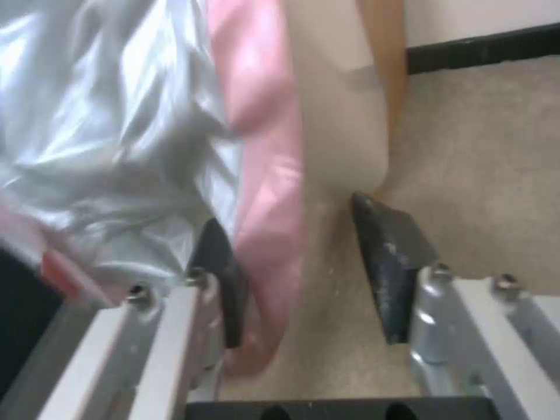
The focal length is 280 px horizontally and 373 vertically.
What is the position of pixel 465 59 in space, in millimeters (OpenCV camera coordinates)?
(424, -260, 640)

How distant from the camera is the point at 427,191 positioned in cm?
56.2

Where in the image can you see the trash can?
(345, 128)

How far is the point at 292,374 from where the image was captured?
0.506m

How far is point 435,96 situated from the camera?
2.138 ft

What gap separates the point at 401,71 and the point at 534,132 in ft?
0.882

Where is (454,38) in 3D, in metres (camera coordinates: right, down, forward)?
(0.395, -0.292, 0.632)

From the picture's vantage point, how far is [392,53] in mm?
588

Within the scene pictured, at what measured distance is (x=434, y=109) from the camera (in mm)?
639

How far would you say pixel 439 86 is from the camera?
2.158 ft

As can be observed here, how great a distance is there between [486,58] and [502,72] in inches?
1.59

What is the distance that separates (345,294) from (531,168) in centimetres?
37.2

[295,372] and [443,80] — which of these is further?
[443,80]

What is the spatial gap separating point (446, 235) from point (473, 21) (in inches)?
14.44

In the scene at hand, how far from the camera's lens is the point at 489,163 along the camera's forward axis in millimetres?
536

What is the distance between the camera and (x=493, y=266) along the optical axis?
1.488 ft
